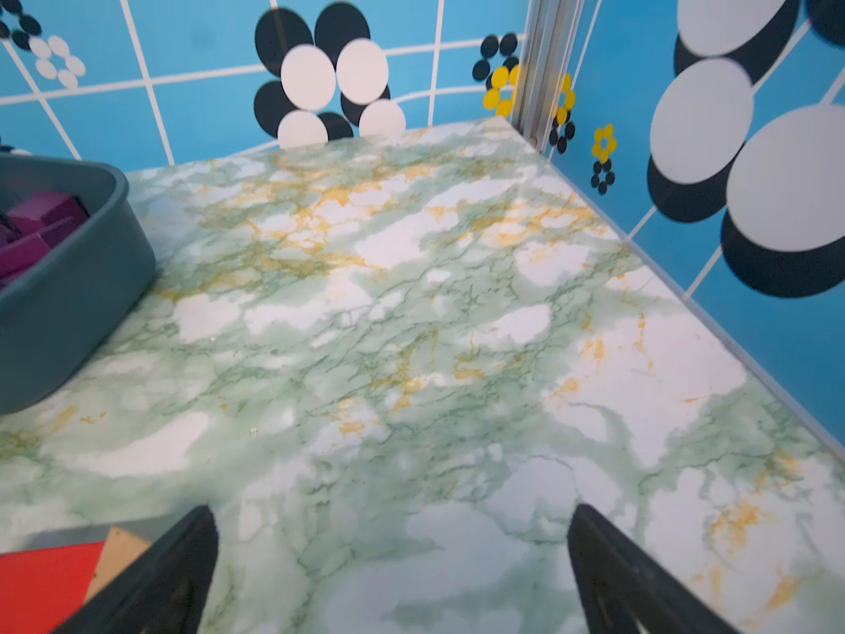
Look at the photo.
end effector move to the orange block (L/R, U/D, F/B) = left 0.138 meters / down 0.062 meters / forward 0.018 meters
